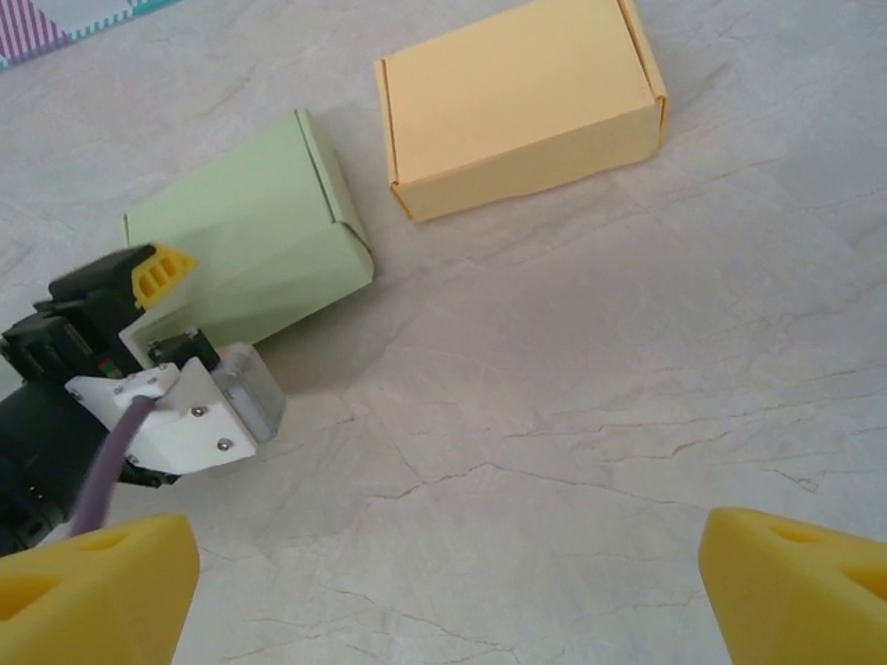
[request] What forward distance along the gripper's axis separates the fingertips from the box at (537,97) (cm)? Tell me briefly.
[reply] Estimated 25.4 centimetres.
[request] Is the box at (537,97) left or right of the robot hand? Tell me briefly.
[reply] Going by the photo, right.
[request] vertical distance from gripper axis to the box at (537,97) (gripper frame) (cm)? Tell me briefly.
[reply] Roughly 5.8 centimetres up.
